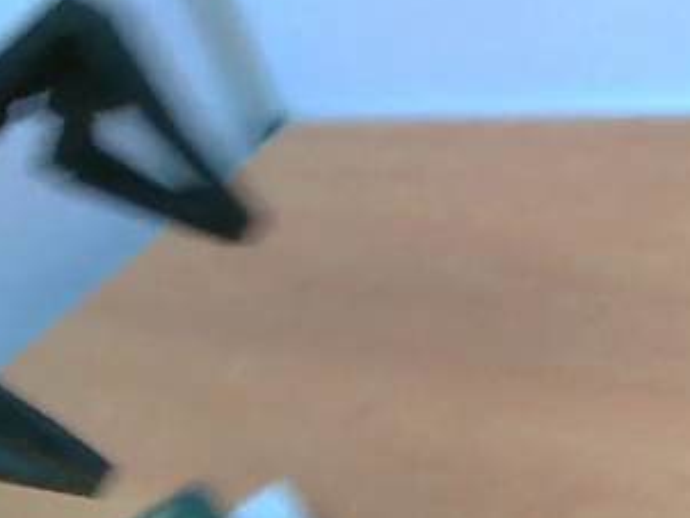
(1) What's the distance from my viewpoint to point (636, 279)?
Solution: 488 millimeters
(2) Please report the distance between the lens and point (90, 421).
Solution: 565 millimeters
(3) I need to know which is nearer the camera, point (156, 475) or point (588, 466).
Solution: Point (588, 466)
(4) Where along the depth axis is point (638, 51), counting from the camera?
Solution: 649 millimeters
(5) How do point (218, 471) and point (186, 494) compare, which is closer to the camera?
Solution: Point (186, 494)
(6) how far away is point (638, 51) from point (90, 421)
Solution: 455 millimeters
